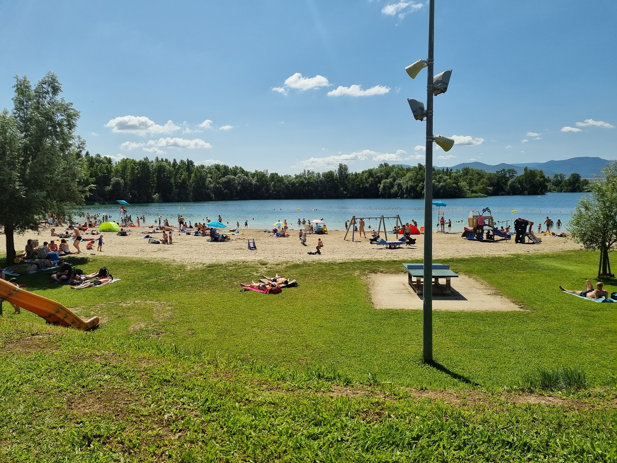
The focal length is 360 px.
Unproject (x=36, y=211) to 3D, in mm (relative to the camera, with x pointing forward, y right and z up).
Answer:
(16750, -12747, 929)

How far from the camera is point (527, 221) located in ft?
95.0

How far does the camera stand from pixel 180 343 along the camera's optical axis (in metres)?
8.61

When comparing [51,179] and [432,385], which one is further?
[51,179]

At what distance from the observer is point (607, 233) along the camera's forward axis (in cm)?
1545

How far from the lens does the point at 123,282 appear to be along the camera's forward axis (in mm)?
15250

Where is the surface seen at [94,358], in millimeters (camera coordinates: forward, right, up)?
(5852, -3501, -2077)

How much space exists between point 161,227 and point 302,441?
42.6m

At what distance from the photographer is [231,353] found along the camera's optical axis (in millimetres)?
7918

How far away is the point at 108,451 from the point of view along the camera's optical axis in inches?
146

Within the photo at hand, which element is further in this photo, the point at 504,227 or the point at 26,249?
the point at 504,227

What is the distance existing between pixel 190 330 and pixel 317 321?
3.56 metres

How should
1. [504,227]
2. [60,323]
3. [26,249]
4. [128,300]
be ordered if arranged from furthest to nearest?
[504,227], [26,249], [128,300], [60,323]

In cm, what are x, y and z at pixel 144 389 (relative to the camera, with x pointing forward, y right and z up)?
(491, -225, -216)

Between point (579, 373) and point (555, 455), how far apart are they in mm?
3320

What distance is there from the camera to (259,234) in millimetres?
39312

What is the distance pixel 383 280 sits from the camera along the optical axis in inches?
616

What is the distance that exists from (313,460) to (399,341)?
5.78 meters

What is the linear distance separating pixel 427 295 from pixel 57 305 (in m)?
8.85

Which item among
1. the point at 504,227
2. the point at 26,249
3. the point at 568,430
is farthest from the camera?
the point at 504,227

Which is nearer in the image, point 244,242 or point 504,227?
point 244,242

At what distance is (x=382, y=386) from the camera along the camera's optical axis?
578 centimetres

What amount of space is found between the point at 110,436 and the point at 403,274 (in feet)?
48.0
